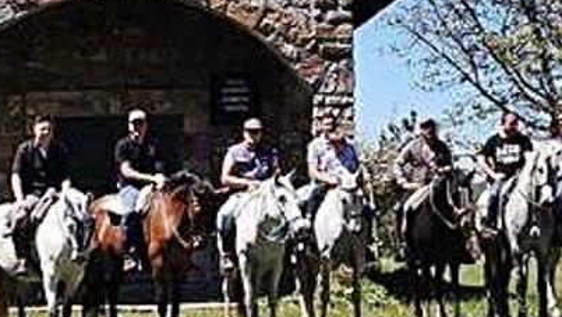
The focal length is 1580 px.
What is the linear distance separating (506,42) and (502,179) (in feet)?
21.8

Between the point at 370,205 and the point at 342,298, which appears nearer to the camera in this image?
the point at 370,205

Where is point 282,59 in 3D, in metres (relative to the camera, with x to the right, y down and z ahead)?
(0.02, -1.24, 19.86)

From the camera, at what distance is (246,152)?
623 inches

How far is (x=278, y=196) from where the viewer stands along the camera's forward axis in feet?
49.1

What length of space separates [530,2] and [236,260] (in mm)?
9350

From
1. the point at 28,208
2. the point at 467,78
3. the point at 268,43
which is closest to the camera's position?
the point at 28,208

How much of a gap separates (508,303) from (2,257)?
6217 millimetres

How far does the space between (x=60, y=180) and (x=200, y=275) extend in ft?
23.8

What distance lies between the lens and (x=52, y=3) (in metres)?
19.8

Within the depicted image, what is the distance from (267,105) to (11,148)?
3.54 meters

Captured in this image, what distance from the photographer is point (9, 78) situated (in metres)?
21.6

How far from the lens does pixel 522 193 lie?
646 inches

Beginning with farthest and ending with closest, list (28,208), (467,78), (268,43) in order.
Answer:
(467,78), (268,43), (28,208)

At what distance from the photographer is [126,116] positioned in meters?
21.6

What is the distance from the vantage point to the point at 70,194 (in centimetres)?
1423

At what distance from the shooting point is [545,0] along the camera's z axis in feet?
75.6

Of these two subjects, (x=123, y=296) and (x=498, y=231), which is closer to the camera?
(x=498, y=231)

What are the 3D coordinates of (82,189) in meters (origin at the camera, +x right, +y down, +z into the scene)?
(-2.71, 0.42, 21.57)

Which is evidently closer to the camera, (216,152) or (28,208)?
(28,208)

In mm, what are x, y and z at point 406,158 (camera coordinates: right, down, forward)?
(1318, 1, 16771)

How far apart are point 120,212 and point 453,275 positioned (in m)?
4.10

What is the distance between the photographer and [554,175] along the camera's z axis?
1646 cm
